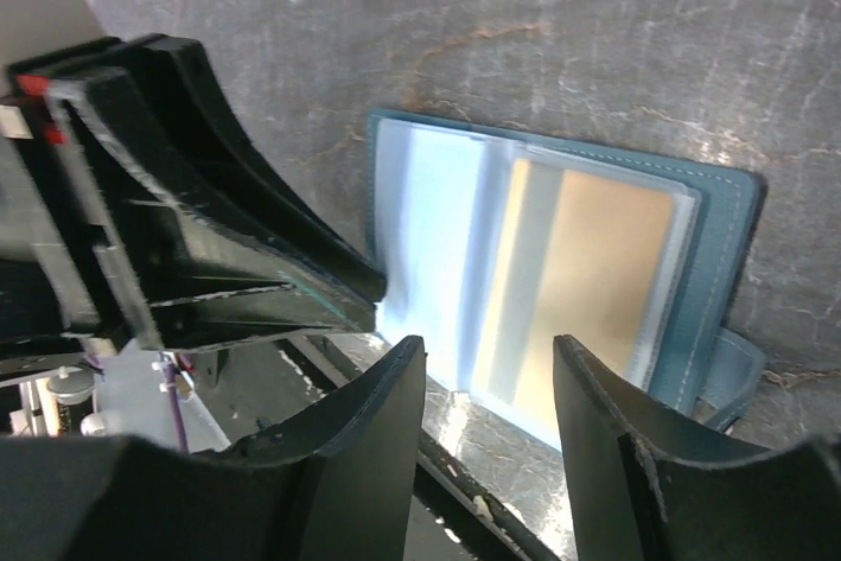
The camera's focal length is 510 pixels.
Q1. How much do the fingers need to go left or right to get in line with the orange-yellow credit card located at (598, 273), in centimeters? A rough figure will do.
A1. For the fingers to line up with the orange-yellow credit card located at (598, 273), the hand should shift 3 cm right.

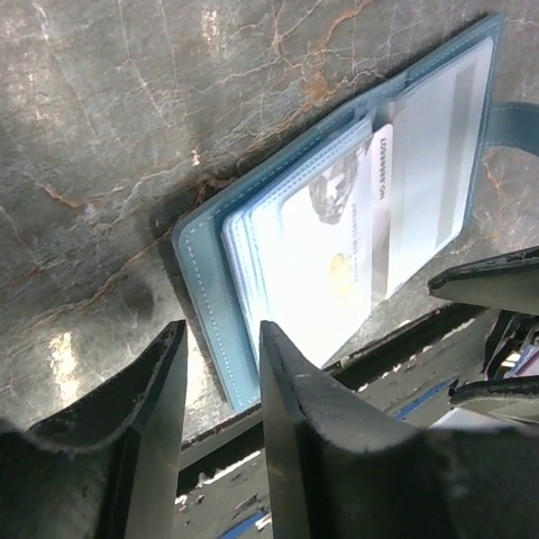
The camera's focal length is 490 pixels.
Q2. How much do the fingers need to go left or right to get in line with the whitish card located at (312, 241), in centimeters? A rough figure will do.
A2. For the fingers to line up with the whitish card located at (312, 241), the hand should shift 3 cm right.

